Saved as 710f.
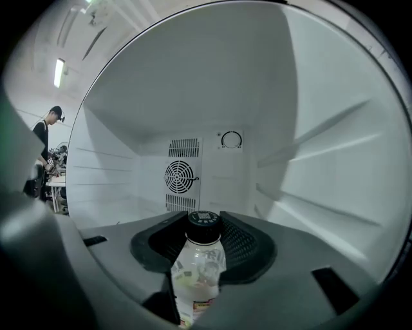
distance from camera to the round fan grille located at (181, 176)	236 mm
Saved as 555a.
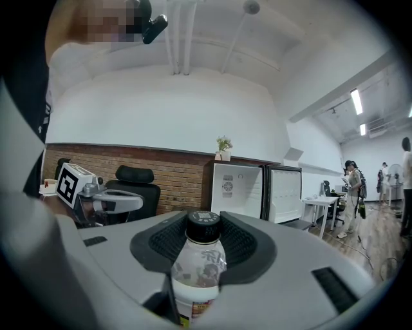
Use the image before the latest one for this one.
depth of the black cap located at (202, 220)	85 mm
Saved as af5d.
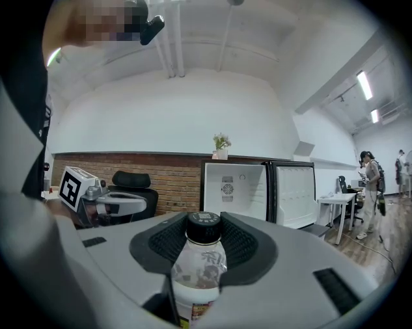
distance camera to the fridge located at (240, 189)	745 mm
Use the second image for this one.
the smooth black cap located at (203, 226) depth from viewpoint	84 mm
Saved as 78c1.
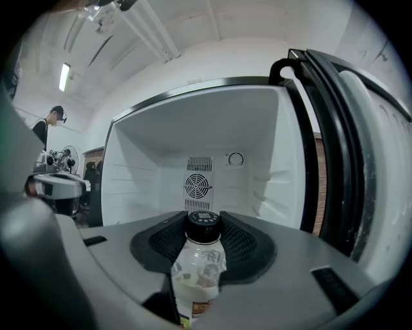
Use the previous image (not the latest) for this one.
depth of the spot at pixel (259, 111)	1261 mm
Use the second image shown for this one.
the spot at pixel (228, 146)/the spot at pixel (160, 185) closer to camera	the spot at pixel (228, 146)
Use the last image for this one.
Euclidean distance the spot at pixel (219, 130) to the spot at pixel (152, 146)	251 mm
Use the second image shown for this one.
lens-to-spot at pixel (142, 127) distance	1062 mm
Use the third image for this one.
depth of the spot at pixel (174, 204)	1089 mm
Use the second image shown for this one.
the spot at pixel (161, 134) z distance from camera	1096 mm
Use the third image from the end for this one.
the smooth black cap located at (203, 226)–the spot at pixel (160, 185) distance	1212 mm
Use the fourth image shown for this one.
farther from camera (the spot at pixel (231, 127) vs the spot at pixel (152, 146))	the spot at pixel (152, 146)
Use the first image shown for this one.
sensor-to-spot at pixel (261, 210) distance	128 mm
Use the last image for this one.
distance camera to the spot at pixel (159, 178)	369 mm
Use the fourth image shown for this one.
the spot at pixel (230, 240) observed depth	77 mm
